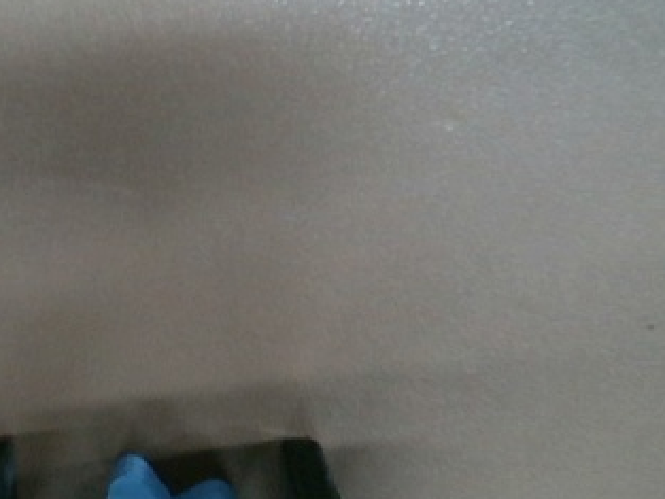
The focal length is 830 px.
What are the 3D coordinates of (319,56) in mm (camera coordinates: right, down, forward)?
(-2, -32, 136)

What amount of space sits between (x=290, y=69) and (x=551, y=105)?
44mm

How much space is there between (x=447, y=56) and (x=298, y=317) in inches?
2.02

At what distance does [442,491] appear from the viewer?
0.523 ft

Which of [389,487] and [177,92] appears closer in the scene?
[177,92]

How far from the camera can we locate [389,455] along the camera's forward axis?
156 millimetres

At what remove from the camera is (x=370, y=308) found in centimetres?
14.9

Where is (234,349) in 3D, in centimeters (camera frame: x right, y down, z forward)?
(-1.8, 1.8, 14.7)

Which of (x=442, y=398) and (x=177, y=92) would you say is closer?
(x=177, y=92)

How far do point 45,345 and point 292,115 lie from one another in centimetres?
6.0

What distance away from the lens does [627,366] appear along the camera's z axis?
0.157 metres

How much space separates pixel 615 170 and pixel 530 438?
0.050 metres

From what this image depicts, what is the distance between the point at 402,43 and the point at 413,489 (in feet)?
0.265

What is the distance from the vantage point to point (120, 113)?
0.134 m

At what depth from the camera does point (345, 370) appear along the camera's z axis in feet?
0.495

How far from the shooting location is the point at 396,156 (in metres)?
0.142

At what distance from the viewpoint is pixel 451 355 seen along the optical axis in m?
0.153

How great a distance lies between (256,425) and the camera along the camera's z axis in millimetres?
152

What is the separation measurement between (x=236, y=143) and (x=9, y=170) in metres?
0.039

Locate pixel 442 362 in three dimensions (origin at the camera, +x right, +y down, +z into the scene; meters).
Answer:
(0.019, 0.020, 0.153)

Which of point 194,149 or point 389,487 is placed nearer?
point 194,149
